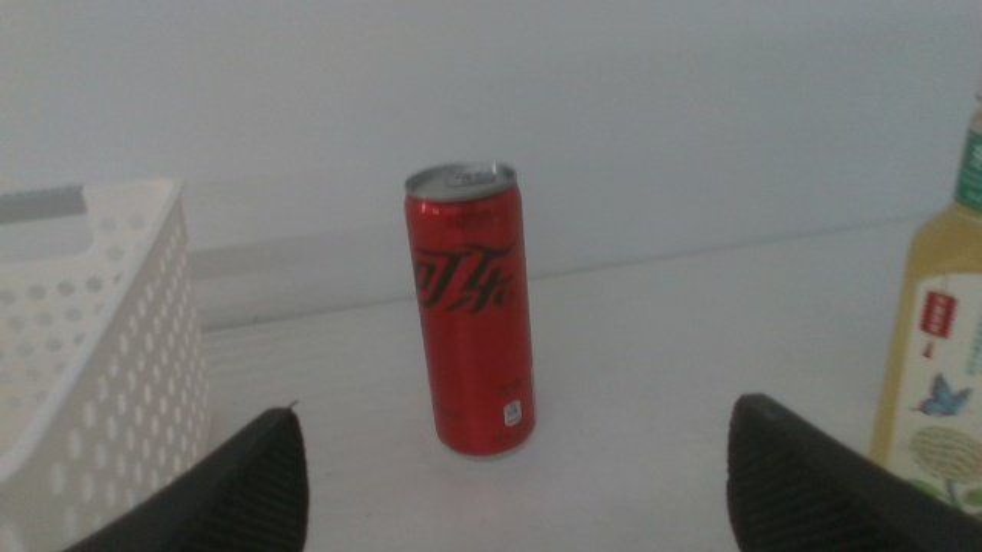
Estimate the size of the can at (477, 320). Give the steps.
True size ~ 15.1 cm
Opposite edges: (457, 162), (495, 454)
Apparent size = sqrt((495 - 457)**2 + (454 - 162)**2) = 294 px
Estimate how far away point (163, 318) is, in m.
0.305
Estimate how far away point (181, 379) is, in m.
0.329
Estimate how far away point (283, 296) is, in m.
0.537
